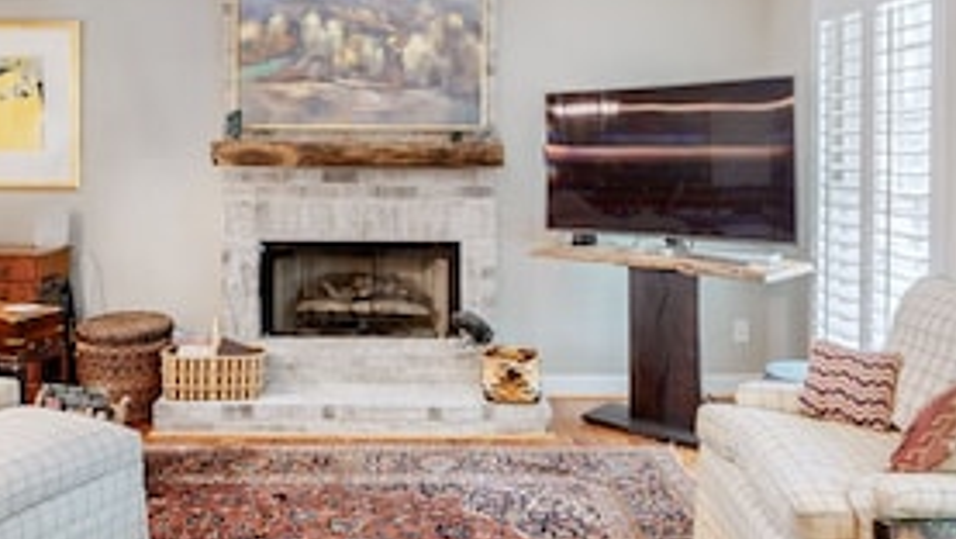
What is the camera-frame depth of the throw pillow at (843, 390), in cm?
276.4
